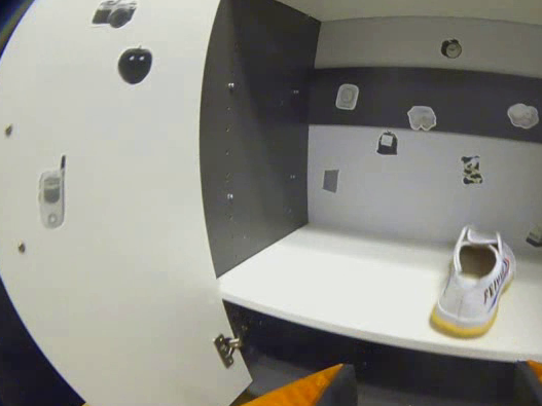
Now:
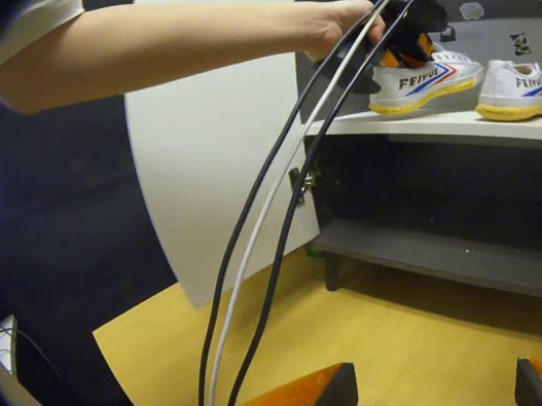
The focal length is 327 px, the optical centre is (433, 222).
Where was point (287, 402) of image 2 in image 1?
on the gripper
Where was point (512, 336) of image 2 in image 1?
out of view
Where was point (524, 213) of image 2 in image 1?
hidden
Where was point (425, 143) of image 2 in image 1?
hidden
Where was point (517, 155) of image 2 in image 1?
hidden
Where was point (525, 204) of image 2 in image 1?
hidden
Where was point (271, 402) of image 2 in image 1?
on the gripper
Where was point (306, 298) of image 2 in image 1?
out of view
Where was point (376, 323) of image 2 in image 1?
out of view
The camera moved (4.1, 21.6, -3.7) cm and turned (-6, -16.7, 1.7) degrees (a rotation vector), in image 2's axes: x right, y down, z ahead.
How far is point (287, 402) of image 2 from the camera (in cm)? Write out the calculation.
Match in image 1: it moves with the camera, so can't triangulate
Estimated depth ≈ 9.9 cm
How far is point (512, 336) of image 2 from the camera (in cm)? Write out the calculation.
Match in image 1: out of view, so can't triangulate
Estimated depth ≈ 44.1 cm
